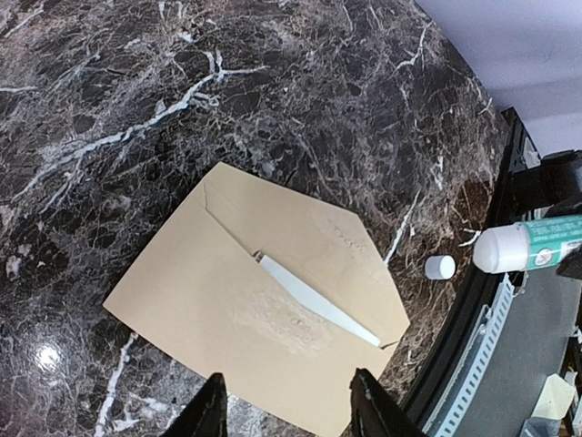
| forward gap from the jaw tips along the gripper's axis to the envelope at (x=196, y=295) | 3.9 inches |
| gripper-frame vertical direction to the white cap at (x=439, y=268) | down |
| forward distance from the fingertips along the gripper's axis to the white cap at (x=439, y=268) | 6.7 inches |
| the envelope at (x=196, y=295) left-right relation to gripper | left |
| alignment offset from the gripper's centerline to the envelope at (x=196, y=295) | left by 2.4 inches and down by 1.6 inches |
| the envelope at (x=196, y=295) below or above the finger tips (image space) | above |
